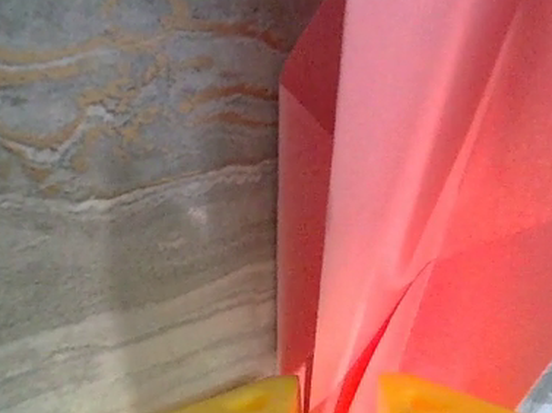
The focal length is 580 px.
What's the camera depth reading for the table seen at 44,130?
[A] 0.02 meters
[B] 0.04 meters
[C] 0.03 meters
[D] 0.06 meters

[D] 0.06 meters

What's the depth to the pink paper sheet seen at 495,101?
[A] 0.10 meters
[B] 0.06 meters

[A] 0.10 meters

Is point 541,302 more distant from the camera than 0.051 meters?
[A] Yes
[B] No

[A] Yes

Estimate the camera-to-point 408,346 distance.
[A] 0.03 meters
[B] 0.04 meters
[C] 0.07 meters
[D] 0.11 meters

[D] 0.11 meters

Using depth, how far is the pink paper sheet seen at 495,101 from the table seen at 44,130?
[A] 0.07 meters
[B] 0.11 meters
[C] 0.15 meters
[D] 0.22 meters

[A] 0.07 meters

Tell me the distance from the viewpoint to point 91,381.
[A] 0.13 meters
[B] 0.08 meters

[B] 0.08 meters

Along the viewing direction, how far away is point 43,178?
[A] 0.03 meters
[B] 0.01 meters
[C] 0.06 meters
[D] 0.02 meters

[C] 0.06 meters

